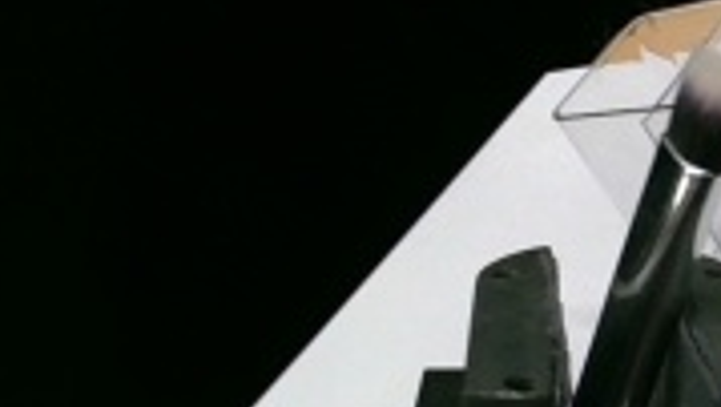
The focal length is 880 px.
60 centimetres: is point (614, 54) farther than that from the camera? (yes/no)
No.
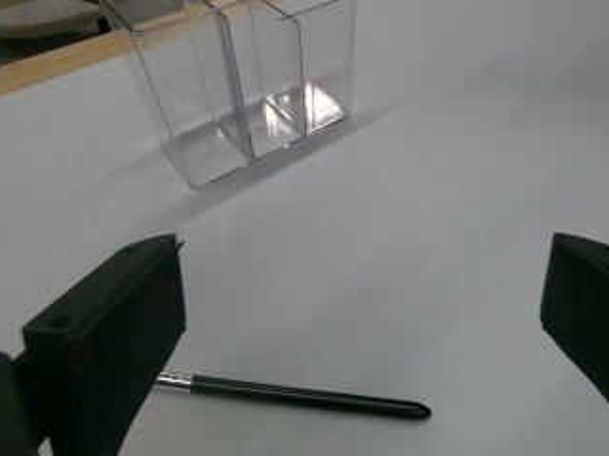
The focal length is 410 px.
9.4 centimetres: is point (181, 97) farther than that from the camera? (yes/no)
Yes.
